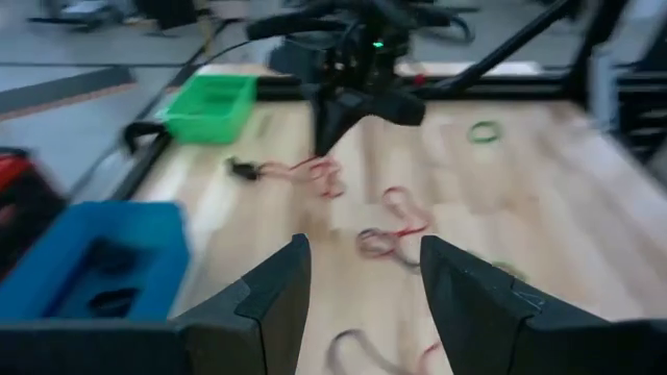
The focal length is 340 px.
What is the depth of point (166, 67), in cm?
291.2
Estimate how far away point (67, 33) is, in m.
3.540
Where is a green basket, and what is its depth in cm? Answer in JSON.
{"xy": [212, 94], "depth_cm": 63.5}
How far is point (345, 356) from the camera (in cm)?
30.3
